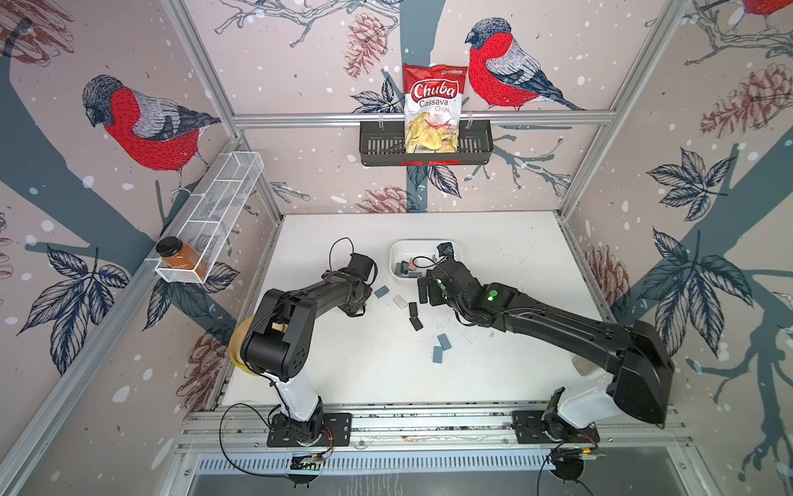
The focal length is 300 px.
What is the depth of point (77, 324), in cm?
52.1
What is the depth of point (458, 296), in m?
0.609
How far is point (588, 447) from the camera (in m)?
0.711
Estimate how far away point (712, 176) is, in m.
0.666
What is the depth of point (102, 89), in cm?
57.3
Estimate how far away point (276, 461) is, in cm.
70.9
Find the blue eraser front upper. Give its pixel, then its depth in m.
(444, 342), 0.893 m
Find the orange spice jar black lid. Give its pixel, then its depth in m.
(175, 252), 0.602 m
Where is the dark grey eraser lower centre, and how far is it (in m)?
(416, 323), 0.926 m
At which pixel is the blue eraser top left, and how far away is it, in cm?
(382, 290), 99.9 cm
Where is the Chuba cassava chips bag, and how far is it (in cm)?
(433, 94), 86.6 cm
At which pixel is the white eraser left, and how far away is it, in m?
(397, 299), 0.980 m
